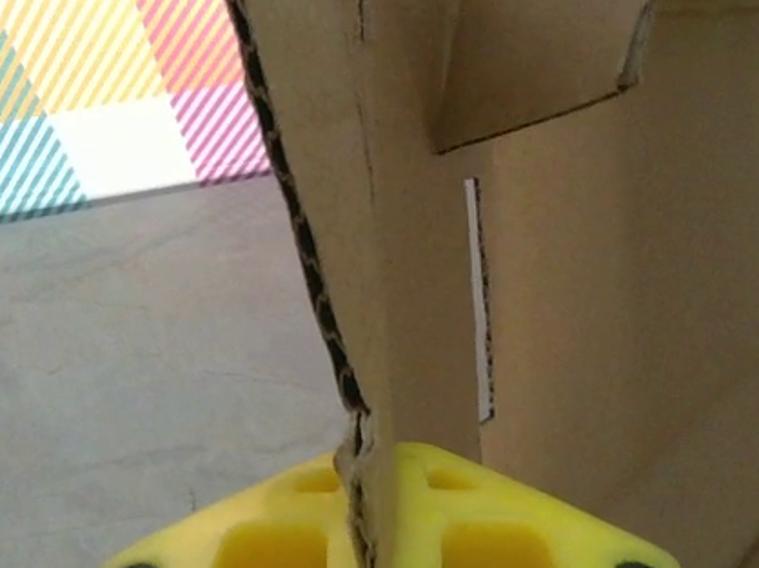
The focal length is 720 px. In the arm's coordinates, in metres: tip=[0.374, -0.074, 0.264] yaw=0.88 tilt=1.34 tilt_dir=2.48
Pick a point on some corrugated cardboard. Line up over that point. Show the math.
Corrugated cardboard: at (627, 291)
Where the gripper would land: (386, 489)
Error right in the picture ≈ 0.059 m
Error up in the picture ≈ 0.082 m
Picture right, in the arm's axes = (cos(yaw), sin(yaw)) = (cos(0.88), sin(0.88)) = (0.637, 0.771)
Picture up, in the arm's axes = (-sin(yaw), cos(yaw)) = (-0.771, 0.637)
Move = error right × picture right + error up × picture up = 0.059 × (0.637, 0.771) + 0.082 × (-0.771, 0.637) = (-0.026, 0.098) m
Target = tip + move = (0.374, -0.074) + (-0.026, 0.098) = (0.348, 0.024) m
Distance to move = √((-0.026)² + 0.098²) = 0.101 m
Lined up before the move (within 0.02 m)? 0.101 ≥ 0.02, so no
